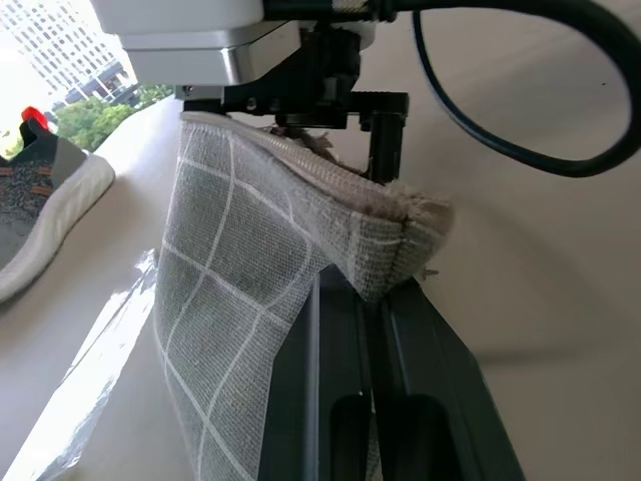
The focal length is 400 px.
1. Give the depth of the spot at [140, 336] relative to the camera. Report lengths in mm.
216 millimetres.
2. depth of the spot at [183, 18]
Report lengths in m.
0.086 metres.
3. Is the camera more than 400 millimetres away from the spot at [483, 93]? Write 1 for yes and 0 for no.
0
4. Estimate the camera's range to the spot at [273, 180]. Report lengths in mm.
107 millimetres.
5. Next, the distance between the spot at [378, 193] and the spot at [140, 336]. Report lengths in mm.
188 millimetres.
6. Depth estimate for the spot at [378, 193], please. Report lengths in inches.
2.9 inches.
